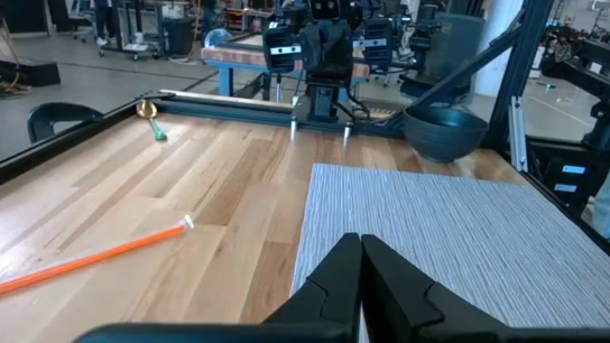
Can I get the width of the dark bowl at column 445, row 130?
13.0 centimetres

what depth is the dark bowl at column 445, row 130 at
Estimated at 60.2 centimetres.

